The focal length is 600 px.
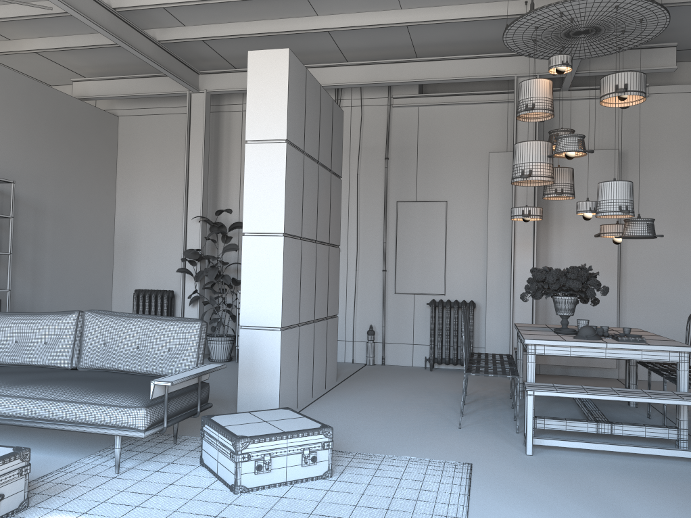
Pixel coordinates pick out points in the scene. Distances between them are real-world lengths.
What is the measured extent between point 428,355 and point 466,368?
3.35m

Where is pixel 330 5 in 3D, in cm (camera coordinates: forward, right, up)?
(680, -17, 288)

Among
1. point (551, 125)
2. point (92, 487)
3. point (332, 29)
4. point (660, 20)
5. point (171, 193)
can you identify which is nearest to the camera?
point (92, 487)

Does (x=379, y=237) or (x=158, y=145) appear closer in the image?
(x=379, y=237)

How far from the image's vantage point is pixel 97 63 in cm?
891

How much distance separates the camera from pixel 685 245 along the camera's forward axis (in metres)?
7.76

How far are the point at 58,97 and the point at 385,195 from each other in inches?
189

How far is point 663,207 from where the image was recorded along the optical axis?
7837 mm

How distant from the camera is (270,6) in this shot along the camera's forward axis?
6871mm

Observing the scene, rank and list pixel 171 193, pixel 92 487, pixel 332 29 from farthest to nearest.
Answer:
pixel 171 193
pixel 332 29
pixel 92 487

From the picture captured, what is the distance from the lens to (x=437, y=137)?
8549 millimetres

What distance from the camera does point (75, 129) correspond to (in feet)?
28.7

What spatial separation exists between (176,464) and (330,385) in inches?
122

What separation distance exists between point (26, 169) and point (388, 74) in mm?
4934

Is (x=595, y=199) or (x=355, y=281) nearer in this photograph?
(x=595, y=199)

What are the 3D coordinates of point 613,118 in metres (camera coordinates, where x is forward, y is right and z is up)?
(8.01, 3.58, 1.88)

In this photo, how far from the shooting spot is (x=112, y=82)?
357 inches

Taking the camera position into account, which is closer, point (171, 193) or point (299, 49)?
point (299, 49)

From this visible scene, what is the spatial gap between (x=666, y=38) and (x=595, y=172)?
1.82 meters

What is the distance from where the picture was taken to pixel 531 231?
25.0 ft

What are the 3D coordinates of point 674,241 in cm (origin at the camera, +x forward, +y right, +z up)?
(779, 428, 22)

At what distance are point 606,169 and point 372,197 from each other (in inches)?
124

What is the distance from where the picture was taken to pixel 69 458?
13.1 feet
